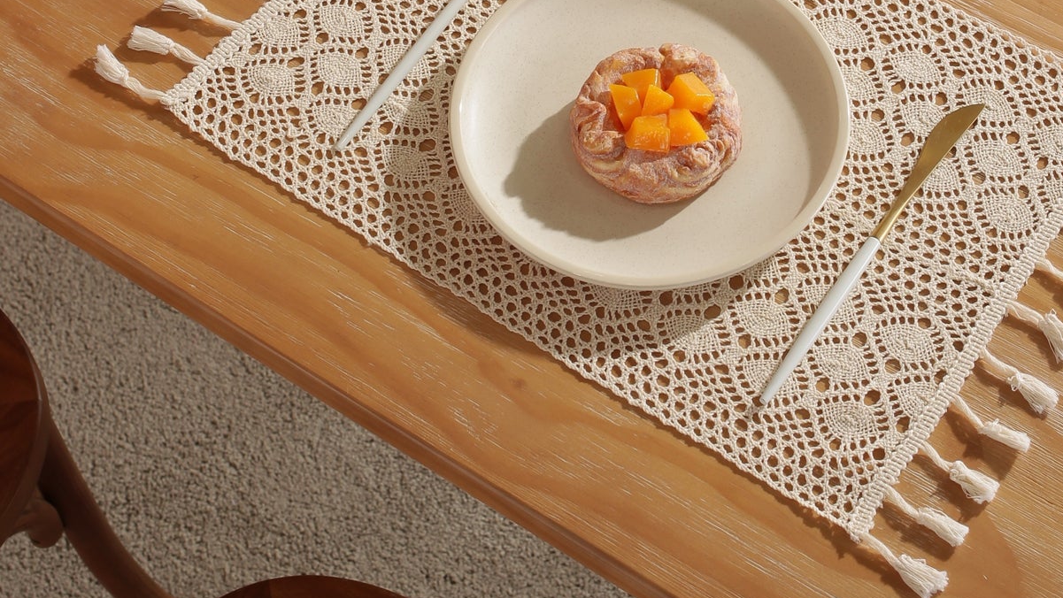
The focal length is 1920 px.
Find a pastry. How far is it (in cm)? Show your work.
Location: (666, 116)
Edge pixels: (569, 131), (741, 114)
Size in pixels = √((741 - 569)² + (131 - 114)²) = 173 px
Real size ≈ 8.8 cm
Distance from the camera = focal length · real size / size in pixels = 1920 · 8.8 / 173 = 97.7 cm
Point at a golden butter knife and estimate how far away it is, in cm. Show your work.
Location: (874, 243)
Edge pixels: (761, 404), (976, 103)
Size in pixels = √((976 - 761)² + (404 - 103)²) = 370 px
Real size ≈ 19.4 cm
Distance from the camera = focal length · real size / size in pixels = 1920 · 19.4 / 370 = 100.7 cm
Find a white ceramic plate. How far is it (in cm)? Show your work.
Location: (568, 51)
Edge pixels: (449, 117), (844, 120)
Size in pixels = √((844 - 449)² + (120 - 117)²) = 395 px
Real size ≈ 21.1 cm
Distance from the camera = focal length · real size / size in pixels = 1920 · 21.1 / 395 = 102.6 cm
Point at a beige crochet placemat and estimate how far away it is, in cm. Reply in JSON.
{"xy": [758, 307], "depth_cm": 99.1}
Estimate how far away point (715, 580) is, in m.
0.928
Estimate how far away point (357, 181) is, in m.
1.017
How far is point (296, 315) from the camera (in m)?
0.982
